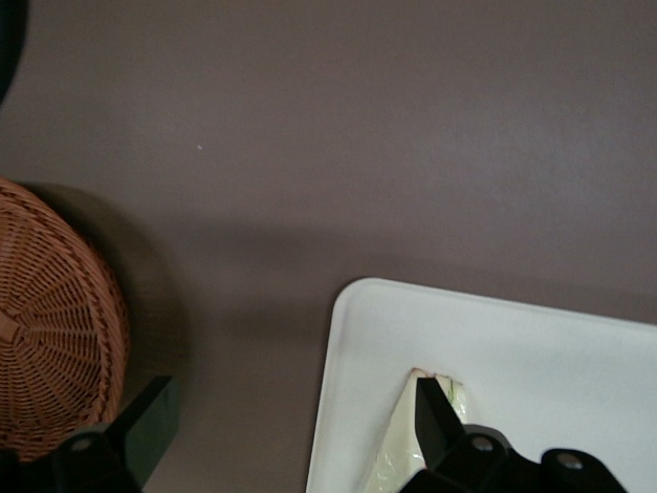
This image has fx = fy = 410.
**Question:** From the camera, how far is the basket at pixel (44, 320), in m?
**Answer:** Roughly 0.38 m.

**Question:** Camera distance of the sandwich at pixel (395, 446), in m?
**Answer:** Roughly 0.36 m.

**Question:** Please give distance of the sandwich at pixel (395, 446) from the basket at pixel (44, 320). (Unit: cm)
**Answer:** Roughly 34 cm.

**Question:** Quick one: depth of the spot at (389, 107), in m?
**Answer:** Roughly 0.33 m.

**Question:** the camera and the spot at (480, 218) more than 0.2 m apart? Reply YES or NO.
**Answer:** YES.

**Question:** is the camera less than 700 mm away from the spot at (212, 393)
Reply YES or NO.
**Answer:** YES.

